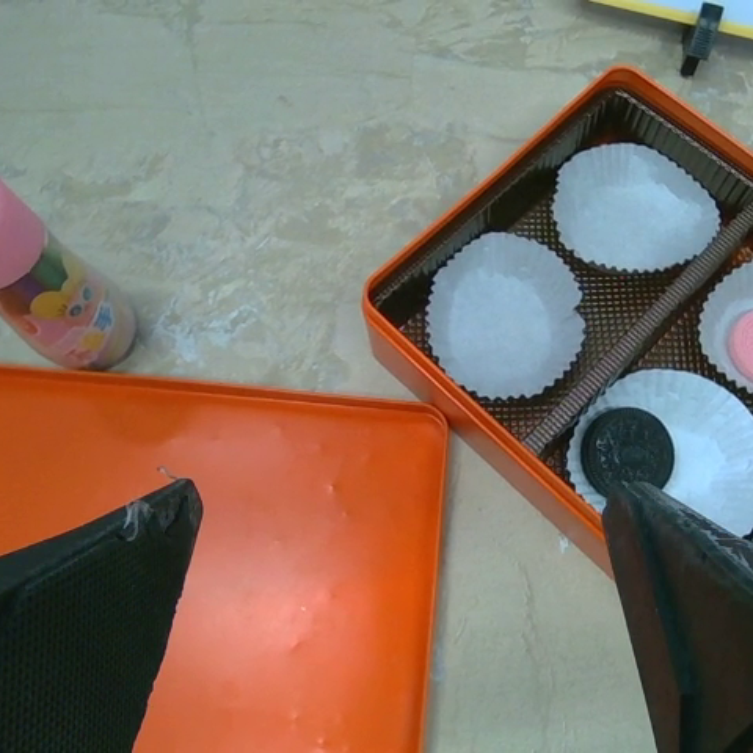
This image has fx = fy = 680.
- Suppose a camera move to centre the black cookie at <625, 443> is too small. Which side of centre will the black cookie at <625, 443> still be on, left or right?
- right
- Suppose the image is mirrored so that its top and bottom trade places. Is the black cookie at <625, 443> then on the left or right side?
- right
